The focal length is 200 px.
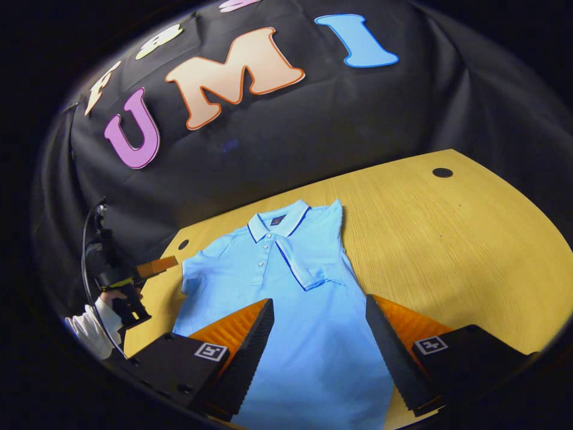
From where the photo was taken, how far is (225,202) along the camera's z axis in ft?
2.049

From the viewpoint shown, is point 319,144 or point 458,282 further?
point 319,144

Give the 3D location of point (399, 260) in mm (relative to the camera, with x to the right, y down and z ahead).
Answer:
(167, 78, 243)

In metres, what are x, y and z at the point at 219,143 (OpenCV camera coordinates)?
(-0.198, -0.230, 0.495)

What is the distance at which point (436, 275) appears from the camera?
19.2cm

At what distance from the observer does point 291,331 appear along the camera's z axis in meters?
0.222

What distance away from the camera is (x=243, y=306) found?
0.953 ft

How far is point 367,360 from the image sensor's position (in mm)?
144

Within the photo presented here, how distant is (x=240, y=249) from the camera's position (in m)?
0.438

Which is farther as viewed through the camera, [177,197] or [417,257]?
[177,197]

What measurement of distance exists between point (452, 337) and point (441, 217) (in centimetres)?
30.4

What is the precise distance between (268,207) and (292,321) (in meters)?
0.380

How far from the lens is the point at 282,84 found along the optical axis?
0.393m

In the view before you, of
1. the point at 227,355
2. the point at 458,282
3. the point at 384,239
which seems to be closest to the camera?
the point at 227,355

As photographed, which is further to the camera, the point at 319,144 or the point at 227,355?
the point at 319,144

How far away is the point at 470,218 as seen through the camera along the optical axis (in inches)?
8.83

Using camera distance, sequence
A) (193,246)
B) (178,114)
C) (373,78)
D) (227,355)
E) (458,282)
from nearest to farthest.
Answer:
(227,355), (458,282), (373,78), (178,114), (193,246)

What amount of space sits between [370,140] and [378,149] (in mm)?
43

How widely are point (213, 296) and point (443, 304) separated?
391 millimetres

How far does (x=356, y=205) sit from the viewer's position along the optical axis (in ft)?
1.310

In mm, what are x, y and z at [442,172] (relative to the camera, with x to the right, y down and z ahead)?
(394, -132, 361)

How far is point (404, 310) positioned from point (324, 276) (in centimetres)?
17.8

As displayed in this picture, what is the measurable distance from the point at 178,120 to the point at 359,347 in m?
0.699
